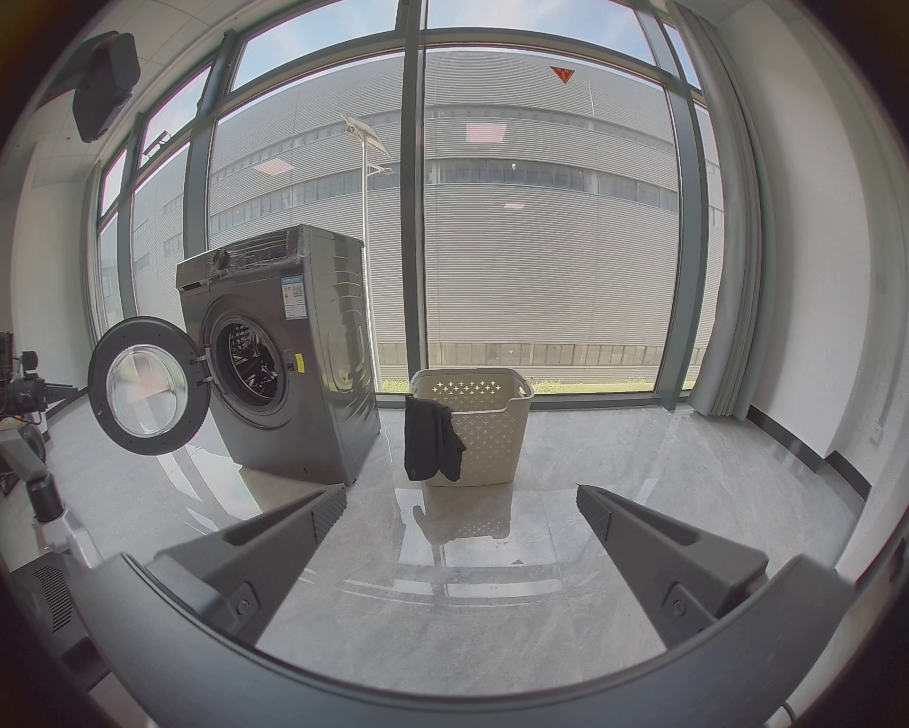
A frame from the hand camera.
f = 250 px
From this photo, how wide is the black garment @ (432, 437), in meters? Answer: About 0.162 m across.
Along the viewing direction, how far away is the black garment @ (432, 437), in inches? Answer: It's roughly 26.5 in from the lens.
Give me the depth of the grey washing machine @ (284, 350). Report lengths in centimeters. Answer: Roughly 60.1 cm from the viewpoint.
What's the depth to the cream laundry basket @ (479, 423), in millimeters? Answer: The camera is 699 mm from the cream laundry basket @ (479, 423).
